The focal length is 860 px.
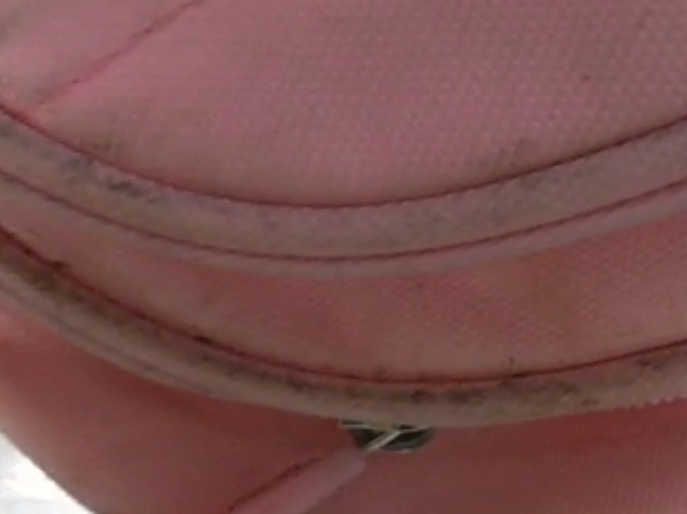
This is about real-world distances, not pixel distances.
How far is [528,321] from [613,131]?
0.075ft

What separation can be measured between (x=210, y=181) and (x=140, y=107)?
0.034 ft

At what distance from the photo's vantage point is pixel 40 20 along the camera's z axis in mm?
82

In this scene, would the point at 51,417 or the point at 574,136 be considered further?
the point at 51,417

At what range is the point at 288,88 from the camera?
8.6cm

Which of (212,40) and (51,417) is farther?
(51,417)

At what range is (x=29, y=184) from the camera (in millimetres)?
88

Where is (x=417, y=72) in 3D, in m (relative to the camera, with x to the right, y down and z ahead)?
(0.007, -0.018, 0.085)

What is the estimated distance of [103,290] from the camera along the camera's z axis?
0.322ft

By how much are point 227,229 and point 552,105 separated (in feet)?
0.113

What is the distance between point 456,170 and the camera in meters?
0.087

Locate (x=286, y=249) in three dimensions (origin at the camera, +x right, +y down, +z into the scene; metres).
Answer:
(-0.006, -0.001, 0.090)

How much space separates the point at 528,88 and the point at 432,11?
0.038 ft

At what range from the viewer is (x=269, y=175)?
88 millimetres

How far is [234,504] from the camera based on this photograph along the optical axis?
11.5cm

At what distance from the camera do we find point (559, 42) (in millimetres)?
83

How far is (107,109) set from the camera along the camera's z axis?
87mm

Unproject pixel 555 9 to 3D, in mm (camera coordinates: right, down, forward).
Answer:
(19, -23, 82)

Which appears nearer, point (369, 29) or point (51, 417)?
point (369, 29)

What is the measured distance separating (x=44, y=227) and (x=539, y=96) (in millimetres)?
54
